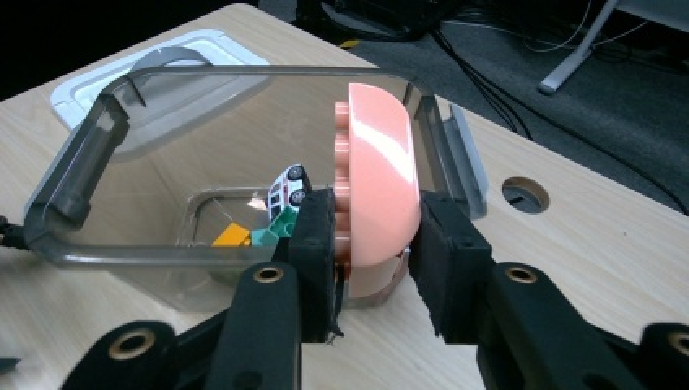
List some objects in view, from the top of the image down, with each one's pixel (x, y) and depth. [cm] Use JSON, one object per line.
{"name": "white plastic lid", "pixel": [72, 99], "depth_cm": 41.8}
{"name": "clear plastic container", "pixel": [164, 160], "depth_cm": 30.3}
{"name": "white toy car", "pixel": [291, 186], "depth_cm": 30.7}
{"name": "orange toy block", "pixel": [234, 234], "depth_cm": 28.7}

